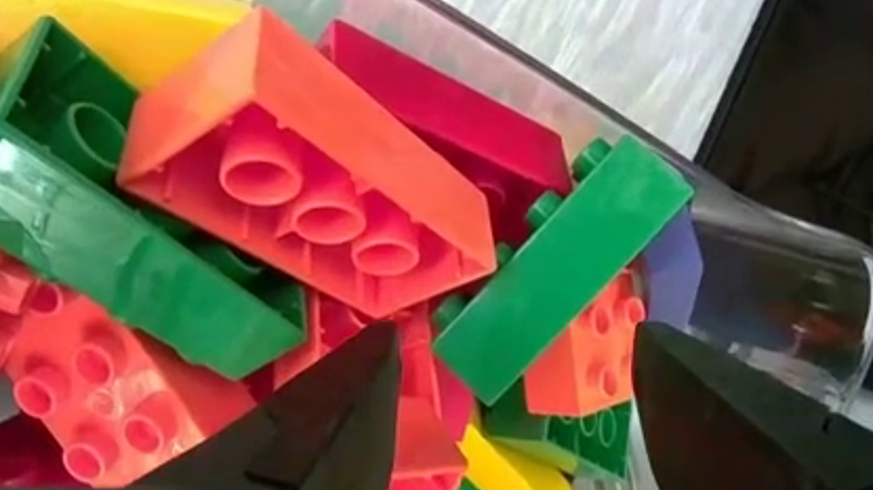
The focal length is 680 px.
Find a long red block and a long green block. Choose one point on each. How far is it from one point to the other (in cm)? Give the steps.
Long red block: at (270, 154), depth ≈ 10.6 cm
Long green block: at (575, 444), depth ≈ 21.6 cm
Difference in the image plane ≈ 10.6 cm
Depth difference = 21.6 − 10.6 = 11.0 cm
Distance = √(difference in the image plane² + depth difference²) = √(10.6² + 11.0²) = 15.3 cm
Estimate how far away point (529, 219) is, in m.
0.16
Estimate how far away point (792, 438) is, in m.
0.07
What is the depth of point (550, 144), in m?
0.16
